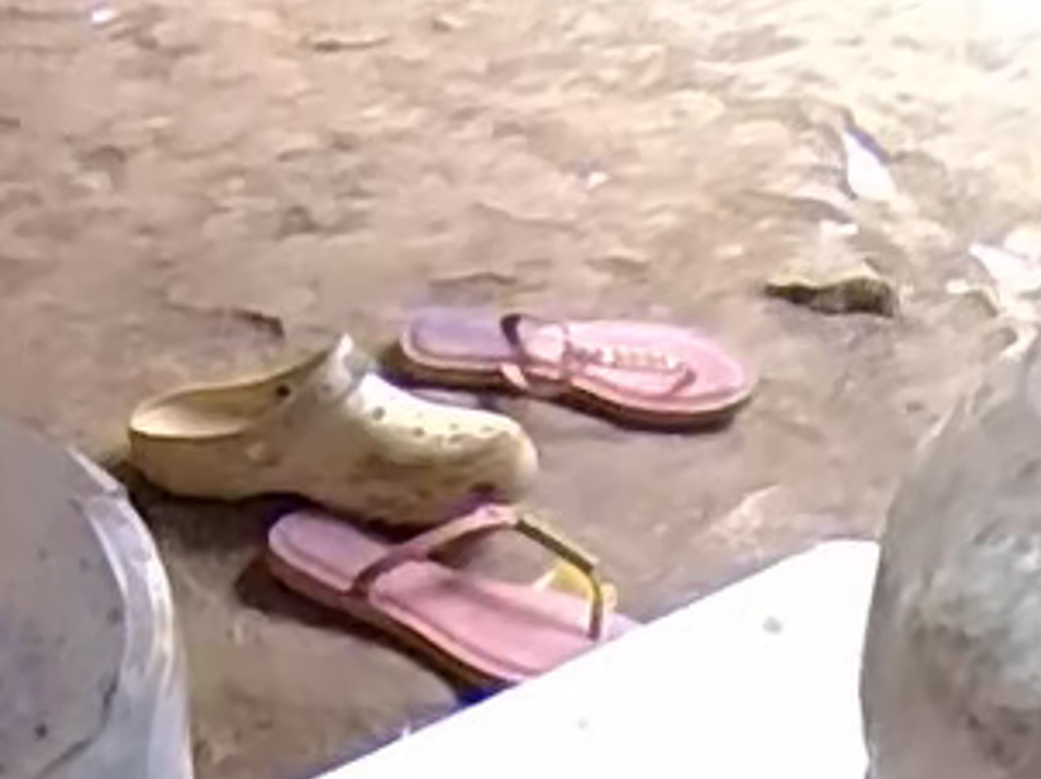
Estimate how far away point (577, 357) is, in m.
1.238
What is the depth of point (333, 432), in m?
1.101
